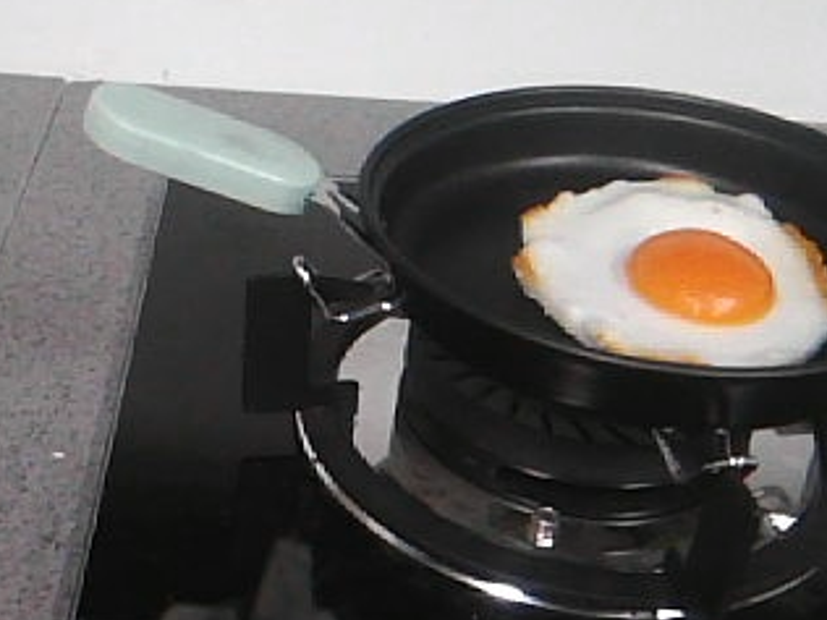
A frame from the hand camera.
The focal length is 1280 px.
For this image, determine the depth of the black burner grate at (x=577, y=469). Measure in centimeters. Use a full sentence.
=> Along the camera's viewing axis, the black burner grate at (x=577, y=469) is 36.4cm out.
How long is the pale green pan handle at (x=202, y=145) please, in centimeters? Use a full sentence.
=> Based on the photo, the length of the pale green pan handle at (x=202, y=145) is estimated at 7.2cm.
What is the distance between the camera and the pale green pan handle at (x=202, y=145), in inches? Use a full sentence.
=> Looking through the camera, the pale green pan handle at (x=202, y=145) is about 13.5in away.
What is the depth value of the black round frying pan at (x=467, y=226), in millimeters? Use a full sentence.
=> Measured from the camera, the black round frying pan at (x=467, y=226) is 409mm away.
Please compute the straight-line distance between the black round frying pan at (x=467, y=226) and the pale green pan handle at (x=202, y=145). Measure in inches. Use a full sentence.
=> The distance separating the black round frying pan at (x=467, y=226) and the pale green pan handle at (x=202, y=145) is roughly 4.1in.
